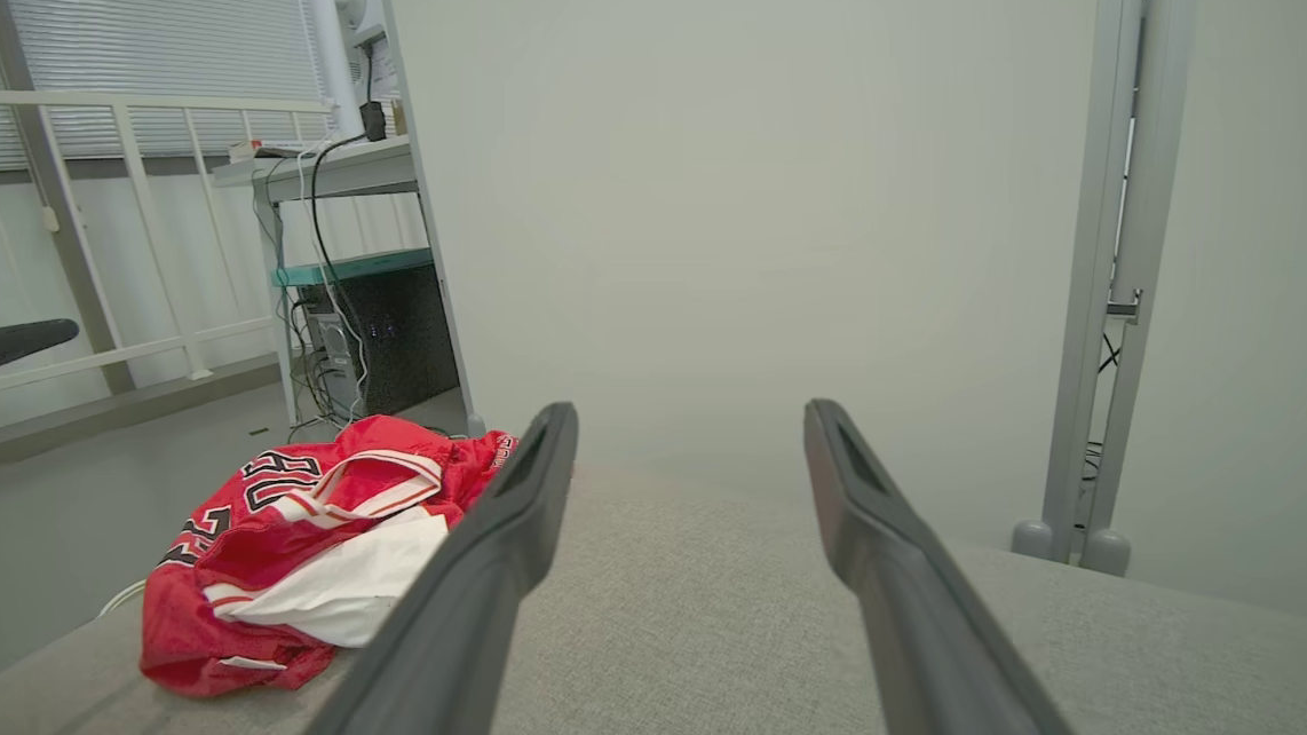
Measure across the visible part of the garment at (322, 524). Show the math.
Real size ~ 23.4 cm
Edges: (185, 697), (406, 419)
Size in pixels = sqrt((406 - 185)**2 + (697 - 419)**2) = 355 px
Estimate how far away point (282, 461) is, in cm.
42.3
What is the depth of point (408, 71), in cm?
91.8
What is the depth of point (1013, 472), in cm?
60.9
